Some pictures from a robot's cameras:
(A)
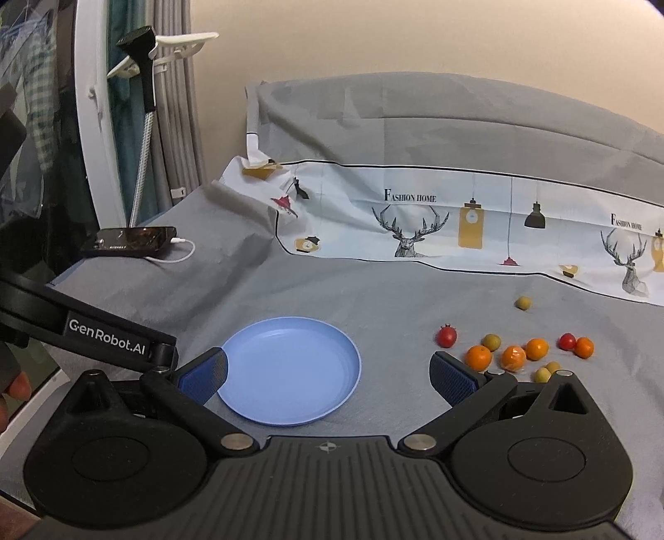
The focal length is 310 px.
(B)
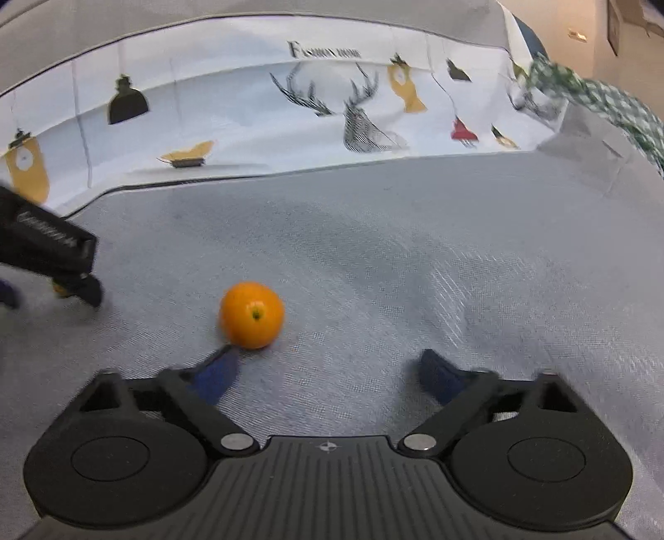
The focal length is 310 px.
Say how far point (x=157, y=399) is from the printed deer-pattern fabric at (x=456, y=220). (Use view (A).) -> From point (x=157, y=399) to the printed deer-pattern fabric at (x=456, y=220) it is 73.0 cm.
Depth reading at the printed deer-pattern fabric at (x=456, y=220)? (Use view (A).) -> The range from the camera to the printed deer-pattern fabric at (x=456, y=220) is 68.9 cm.
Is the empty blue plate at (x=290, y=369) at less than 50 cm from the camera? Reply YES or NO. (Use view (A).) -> YES
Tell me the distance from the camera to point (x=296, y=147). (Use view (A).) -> The range from the camera to point (x=296, y=147) is 73.8 cm.
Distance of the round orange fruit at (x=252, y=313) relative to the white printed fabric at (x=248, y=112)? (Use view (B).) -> Taking depth into account, the white printed fabric at (x=248, y=112) and the round orange fruit at (x=252, y=313) are 32.7 cm apart.
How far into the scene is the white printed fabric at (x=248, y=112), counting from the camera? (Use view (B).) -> From where the picture was taken, the white printed fabric at (x=248, y=112) is about 35.6 cm away.
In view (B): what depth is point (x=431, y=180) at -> Point (x=431, y=180) is at a depth of 31.9 cm.
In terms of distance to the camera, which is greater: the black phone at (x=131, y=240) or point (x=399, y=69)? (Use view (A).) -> Measured from the camera, the farther of the black phone at (x=131, y=240) and point (x=399, y=69) is point (x=399, y=69).
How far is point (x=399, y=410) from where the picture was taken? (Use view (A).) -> The picture puts point (x=399, y=410) at a depth of 35.3 cm.
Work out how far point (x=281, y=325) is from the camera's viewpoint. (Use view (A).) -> From the lens, point (x=281, y=325) is about 47.2 cm away.
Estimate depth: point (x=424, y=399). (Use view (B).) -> The range from the camera to point (x=424, y=399) is 12.6 cm.
